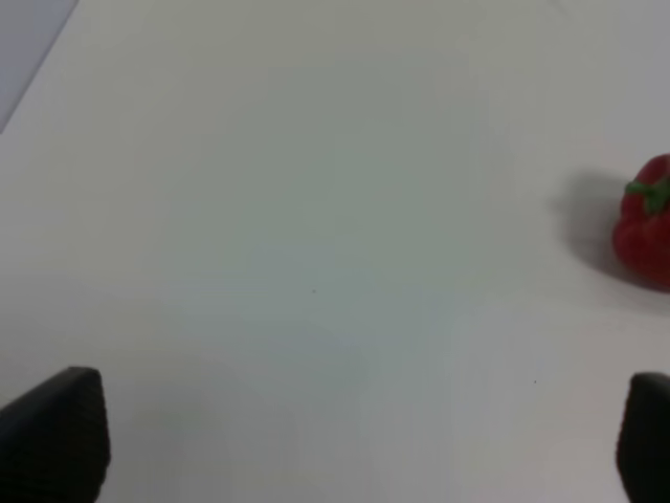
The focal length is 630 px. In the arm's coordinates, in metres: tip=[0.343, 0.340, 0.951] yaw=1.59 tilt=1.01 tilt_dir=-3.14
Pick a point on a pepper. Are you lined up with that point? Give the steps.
Pepper: pixel (648, 220)
Going straight down, the gripper lands: below the picture
Gap right in the picture ≈ 0.183 m
Gap up in the picture ≈ 0.184 m
Picture right, in the arm's axes = (cos(yaw), sin(yaw)) = (cos(1.59), sin(1.59)) = (-0.019, 1.000)
Picture up, in the arm's axes = (-sin(yaw), cos(yaw)) = (-1.000, -0.019)
Move = gap right * picture right + gap up * picture up = 0.183 * (-0.019, 1.000) + 0.184 * (-1.000, -0.019) = (-0.187, 0.180) m
New position = tip + move = (0.343, 0.340) + (-0.187, 0.180) = (0.156, 0.520) m
Distance to move = sqrt((-0.187)^2 + 0.180^2) = 0.260 m
Lined up (within 0.02 m)? 0.260 >= 0.02, so no
